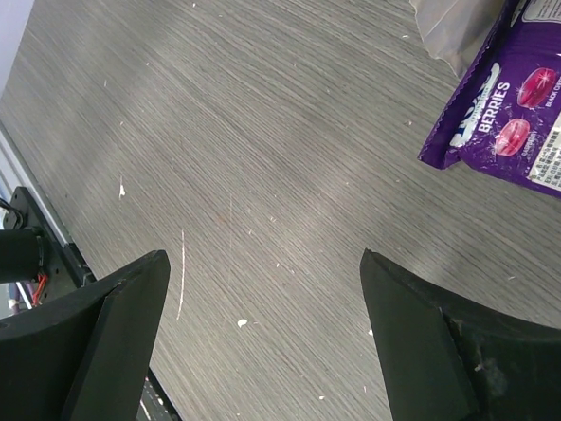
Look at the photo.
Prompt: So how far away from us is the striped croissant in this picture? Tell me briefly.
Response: This image doesn't seem to have a striped croissant in it.

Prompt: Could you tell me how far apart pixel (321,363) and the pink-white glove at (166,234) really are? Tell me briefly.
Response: I don't see the pink-white glove anywhere in the frame.

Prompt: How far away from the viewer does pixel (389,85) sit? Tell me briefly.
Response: Pixel (389,85) sits about 0.236 metres away.

